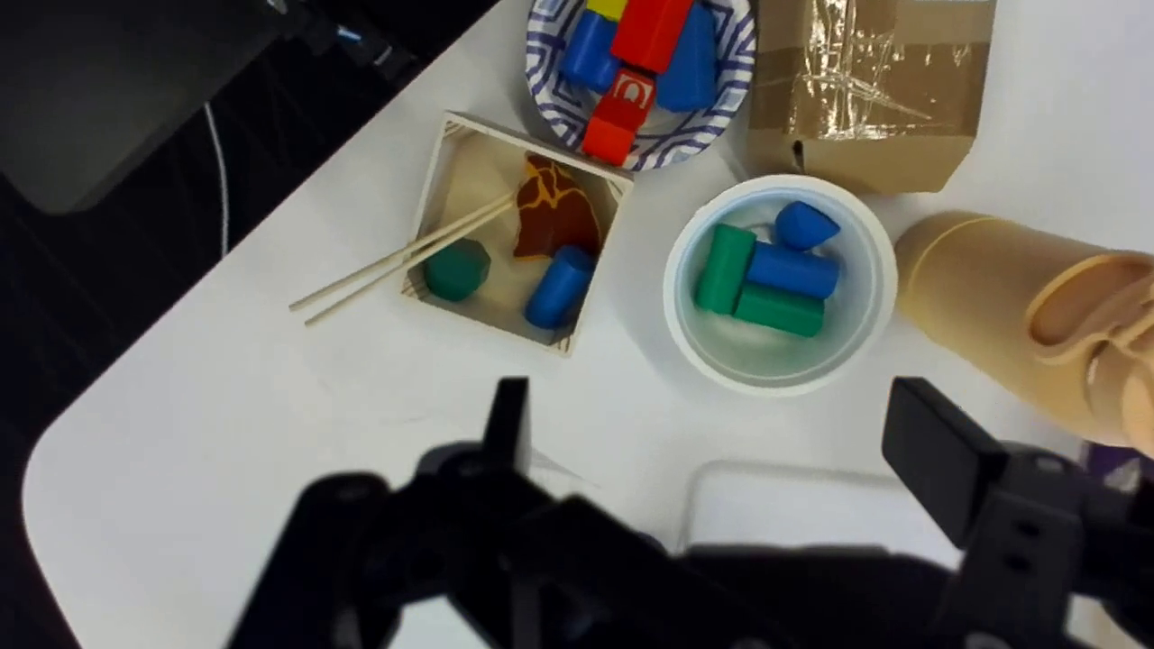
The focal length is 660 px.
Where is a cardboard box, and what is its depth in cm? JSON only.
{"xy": [865, 152], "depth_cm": 43.2}
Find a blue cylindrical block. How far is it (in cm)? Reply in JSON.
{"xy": [559, 286], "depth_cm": 48.0}
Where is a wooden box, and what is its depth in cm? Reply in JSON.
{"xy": [477, 166], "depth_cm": 49.5}
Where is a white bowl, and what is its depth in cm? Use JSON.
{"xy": [780, 389], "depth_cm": 47.0}
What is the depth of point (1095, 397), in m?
0.309
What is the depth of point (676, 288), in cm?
47.1
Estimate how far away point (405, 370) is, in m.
0.540
